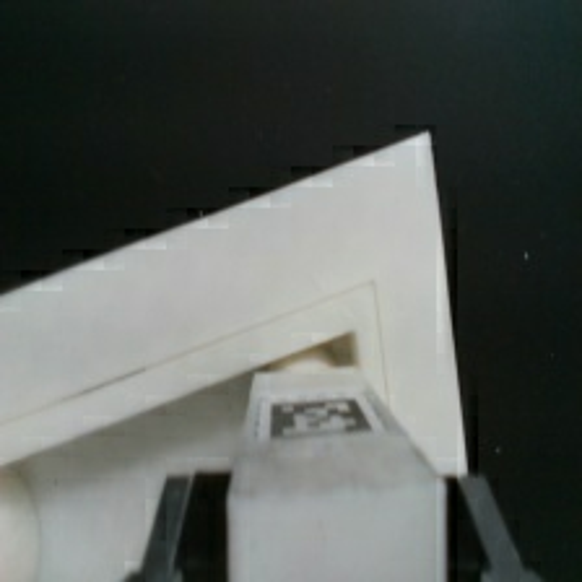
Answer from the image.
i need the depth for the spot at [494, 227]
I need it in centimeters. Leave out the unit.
14.9

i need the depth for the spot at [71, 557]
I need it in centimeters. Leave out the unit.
15.0

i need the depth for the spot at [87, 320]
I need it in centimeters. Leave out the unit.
11.9

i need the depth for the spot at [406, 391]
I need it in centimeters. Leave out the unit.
12.1

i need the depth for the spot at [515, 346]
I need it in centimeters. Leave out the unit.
15.1

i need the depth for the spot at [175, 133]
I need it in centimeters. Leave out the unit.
14.6

